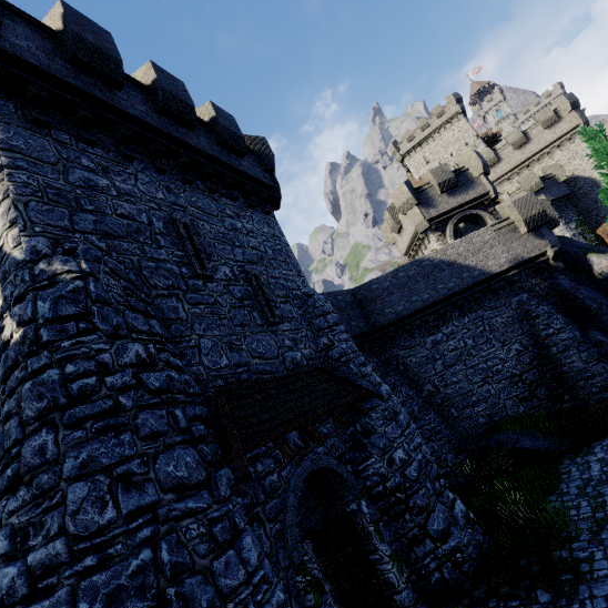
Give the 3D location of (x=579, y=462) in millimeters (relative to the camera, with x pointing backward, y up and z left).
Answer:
(-13050, -5740, -9899)

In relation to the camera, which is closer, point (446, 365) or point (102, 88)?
point (102, 88)

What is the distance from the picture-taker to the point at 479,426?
1767cm

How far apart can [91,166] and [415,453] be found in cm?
1185

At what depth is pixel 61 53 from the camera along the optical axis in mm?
8636

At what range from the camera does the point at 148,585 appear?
3.97 m

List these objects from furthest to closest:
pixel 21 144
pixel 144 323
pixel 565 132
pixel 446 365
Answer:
pixel 565 132 → pixel 446 365 → pixel 21 144 → pixel 144 323

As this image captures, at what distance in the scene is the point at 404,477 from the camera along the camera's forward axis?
1028 centimetres

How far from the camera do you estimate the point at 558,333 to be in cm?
1787

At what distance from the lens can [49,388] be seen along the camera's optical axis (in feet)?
16.2

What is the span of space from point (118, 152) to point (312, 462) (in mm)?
9284

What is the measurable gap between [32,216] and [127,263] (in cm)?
178

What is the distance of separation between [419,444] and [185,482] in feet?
28.7

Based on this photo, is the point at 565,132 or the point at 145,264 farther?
the point at 565,132

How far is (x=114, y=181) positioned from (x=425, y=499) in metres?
11.8

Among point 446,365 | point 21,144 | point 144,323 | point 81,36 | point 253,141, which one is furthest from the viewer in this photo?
point 446,365

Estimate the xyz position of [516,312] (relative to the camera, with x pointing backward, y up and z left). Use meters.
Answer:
(-19.09, -0.50, -11.09)

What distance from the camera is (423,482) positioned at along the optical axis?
34.8ft

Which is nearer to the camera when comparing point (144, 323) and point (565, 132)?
point (144, 323)

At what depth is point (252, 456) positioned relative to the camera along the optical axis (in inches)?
289

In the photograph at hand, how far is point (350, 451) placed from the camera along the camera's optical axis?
33.6ft

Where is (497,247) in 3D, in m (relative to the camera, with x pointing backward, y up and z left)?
(-19.61, 2.94, -10.33)

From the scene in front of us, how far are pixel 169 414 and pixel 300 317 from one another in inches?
271
